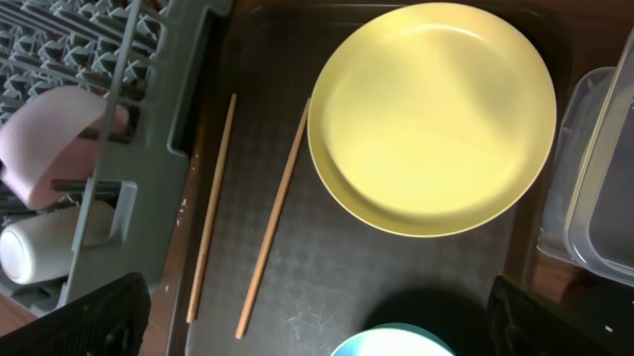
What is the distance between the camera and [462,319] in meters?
0.269

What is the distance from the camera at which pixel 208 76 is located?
362 mm

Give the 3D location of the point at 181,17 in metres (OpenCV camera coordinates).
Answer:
(-0.125, -0.148, 0.315)

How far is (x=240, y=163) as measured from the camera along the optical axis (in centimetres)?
34.7

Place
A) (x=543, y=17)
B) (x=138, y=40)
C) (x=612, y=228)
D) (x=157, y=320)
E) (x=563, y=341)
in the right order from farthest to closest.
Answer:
(x=157, y=320) → (x=138, y=40) → (x=543, y=17) → (x=612, y=228) → (x=563, y=341)

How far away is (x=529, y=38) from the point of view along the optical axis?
0.265 m

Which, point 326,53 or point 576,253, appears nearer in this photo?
point 576,253

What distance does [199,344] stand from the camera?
1.152 feet

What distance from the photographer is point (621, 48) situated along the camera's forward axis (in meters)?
0.245

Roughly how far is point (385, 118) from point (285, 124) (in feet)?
0.314

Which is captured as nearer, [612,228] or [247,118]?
[612,228]

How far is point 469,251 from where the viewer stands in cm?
27.0

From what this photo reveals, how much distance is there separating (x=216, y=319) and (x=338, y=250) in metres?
0.149

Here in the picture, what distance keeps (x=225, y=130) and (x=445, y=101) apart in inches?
8.34

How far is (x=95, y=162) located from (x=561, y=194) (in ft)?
1.196

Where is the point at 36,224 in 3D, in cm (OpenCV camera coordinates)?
(-25.9, 4.3, 31.2)

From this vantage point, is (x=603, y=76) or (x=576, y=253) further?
(x=603, y=76)

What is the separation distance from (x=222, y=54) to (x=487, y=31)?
0.252 m

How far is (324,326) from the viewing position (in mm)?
307

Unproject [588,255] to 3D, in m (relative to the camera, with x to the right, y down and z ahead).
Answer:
(0.129, 0.037, 0.162)

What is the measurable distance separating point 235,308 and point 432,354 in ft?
0.608

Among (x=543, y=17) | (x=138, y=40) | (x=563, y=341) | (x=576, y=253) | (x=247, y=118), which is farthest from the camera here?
(x=247, y=118)

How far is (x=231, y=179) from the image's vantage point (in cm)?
34.9
